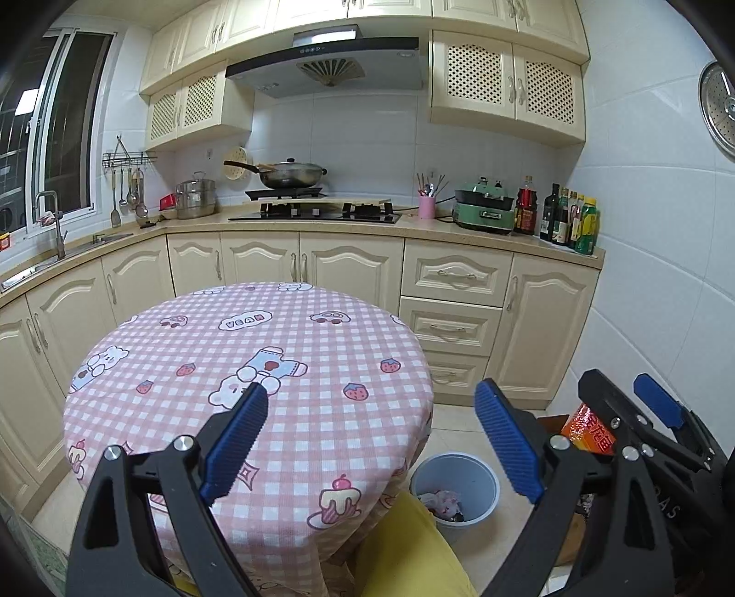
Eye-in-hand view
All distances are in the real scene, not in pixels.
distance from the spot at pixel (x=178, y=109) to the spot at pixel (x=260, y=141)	63.9 cm
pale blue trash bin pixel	(x=454, y=487)
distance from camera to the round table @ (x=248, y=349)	37.5 cm
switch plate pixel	switch plate not visible
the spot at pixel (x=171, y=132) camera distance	119.0 cm
